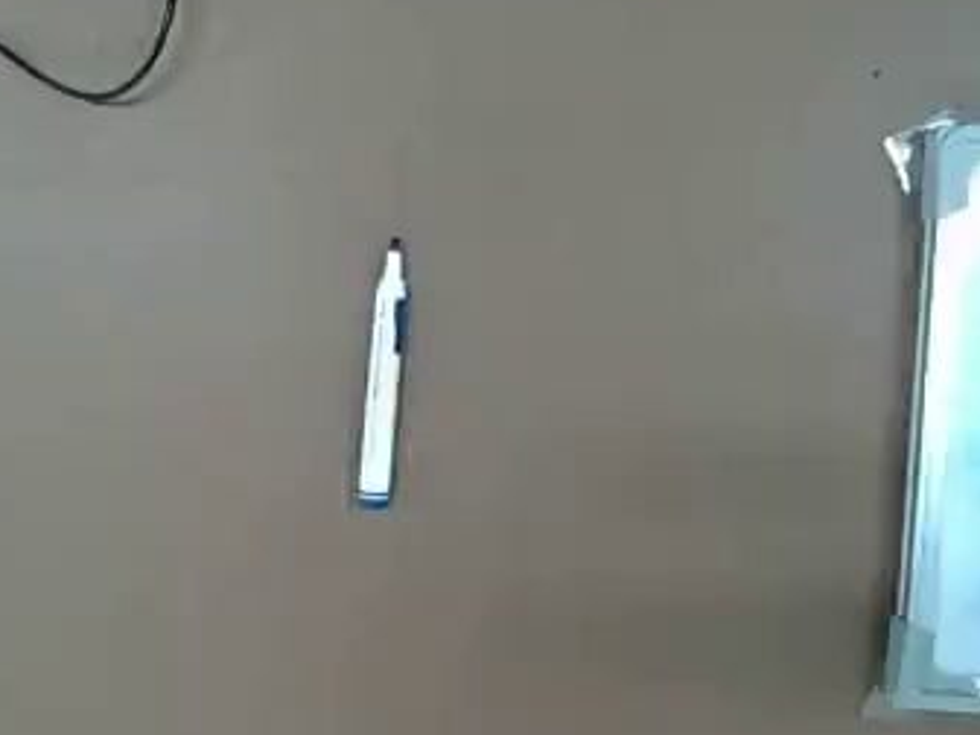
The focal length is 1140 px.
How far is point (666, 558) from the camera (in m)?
0.59
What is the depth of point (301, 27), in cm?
56.8
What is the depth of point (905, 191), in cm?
56.6
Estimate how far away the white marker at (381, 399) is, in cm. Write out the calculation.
Real size: about 13.5 cm
Endpoints: (372, 505), (396, 241)
Size in pixels = sqrt((396 - 372)^2 + (505 - 241)^2) = 265 px
Depth = focal length * real size / size in pixels = 1140 * 13.5 / 265 = 58.1 cm
